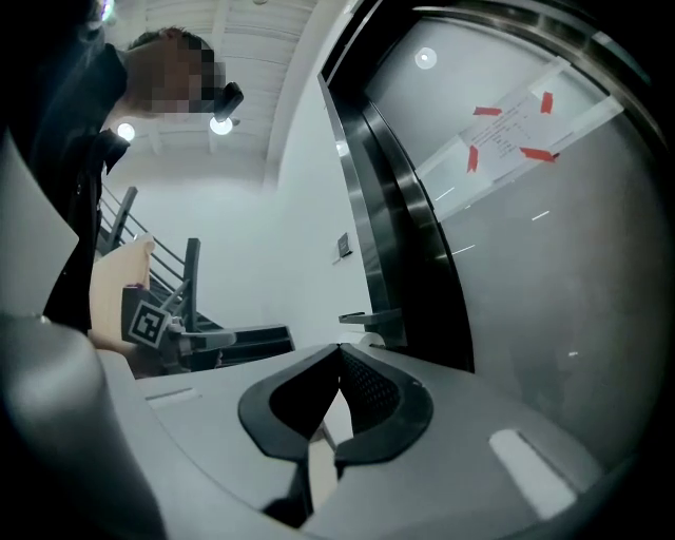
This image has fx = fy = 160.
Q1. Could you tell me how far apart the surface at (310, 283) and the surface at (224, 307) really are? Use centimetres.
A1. About 273.9 cm.

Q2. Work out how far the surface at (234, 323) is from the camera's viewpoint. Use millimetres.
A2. 2770 mm, roughly.

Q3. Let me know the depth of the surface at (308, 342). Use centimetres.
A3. It's 124.1 cm away.

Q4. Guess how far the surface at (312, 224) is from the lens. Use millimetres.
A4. Roughly 1109 mm from the viewpoint.

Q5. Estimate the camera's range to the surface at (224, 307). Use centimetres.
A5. 276.1 cm from the camera.

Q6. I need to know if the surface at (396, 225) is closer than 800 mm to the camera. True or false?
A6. True.

